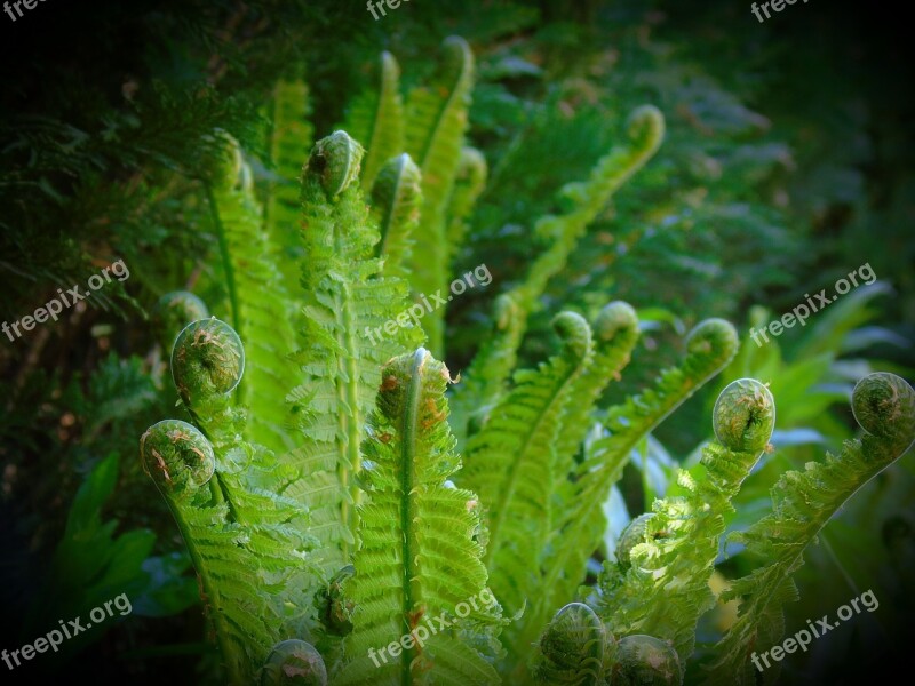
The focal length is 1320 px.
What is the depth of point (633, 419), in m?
0.605
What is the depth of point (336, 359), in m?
0.530
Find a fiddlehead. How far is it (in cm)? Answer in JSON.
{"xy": [686, 531], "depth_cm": 51.9}
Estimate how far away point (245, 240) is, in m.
0.611
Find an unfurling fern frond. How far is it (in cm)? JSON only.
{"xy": [341, 341], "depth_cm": 53.2}
